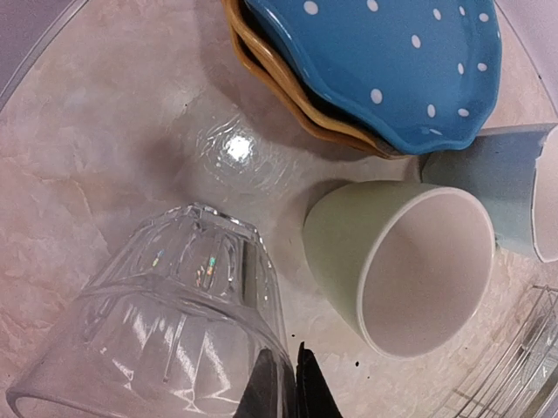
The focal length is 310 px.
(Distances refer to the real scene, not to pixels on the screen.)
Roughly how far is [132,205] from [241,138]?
0.264 ft

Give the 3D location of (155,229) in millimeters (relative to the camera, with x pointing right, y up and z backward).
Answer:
(-79, -13, -185)

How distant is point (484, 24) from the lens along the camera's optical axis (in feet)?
0.52

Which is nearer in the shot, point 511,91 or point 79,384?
point 79,384

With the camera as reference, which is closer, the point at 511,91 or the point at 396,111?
the point at 396,111

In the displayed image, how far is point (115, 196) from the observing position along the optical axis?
6.93 inches

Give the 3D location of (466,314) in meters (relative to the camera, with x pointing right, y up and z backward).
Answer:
(0.095, -0.054, -0.131)

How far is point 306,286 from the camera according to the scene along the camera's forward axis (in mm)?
216

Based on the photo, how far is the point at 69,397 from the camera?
0.18 meters

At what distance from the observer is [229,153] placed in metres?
0.19

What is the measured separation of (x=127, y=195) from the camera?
0.584ft

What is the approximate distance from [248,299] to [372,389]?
0.16 m

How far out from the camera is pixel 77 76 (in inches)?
6.17

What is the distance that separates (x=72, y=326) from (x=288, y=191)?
0.18 m

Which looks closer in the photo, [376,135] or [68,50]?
[376,135]

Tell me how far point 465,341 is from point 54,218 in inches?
15.63

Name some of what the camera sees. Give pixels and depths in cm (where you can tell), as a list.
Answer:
- stacked plates (384, 70): 13.3 cm
- green mug (410, 271): 17.9 cm
- clear glass (166, 314)

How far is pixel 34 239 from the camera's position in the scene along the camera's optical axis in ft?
0.54
